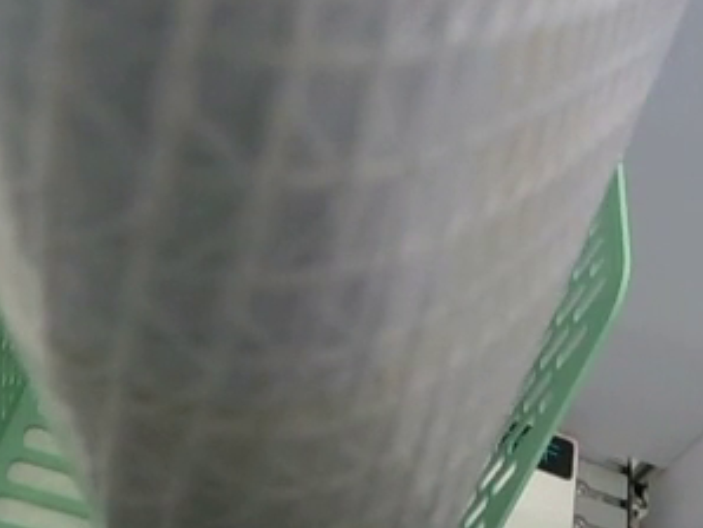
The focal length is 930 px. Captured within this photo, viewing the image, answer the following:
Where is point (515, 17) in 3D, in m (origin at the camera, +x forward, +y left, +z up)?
(0.050, -0.009, 0.013)

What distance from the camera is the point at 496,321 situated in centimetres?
6.2

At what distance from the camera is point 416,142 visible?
4.8cm

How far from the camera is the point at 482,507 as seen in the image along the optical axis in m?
0.409

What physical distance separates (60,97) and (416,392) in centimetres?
2.7

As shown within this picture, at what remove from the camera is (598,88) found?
2.44 inches

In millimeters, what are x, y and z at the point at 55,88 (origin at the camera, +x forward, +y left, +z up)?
(42, 13, 8)

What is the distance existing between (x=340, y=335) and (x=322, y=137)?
0.038 ft

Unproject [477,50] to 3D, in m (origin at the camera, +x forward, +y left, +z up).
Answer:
(0.049, -0.007, 0.011)

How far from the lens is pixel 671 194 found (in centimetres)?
50.8

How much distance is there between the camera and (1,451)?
50.6cm

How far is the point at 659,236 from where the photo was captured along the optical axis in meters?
0.529

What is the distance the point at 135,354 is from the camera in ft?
0.162

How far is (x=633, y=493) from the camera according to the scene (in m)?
0.655

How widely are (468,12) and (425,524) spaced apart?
0.118 ft

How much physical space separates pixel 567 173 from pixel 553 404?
0.318 metres

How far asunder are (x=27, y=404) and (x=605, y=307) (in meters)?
0.344
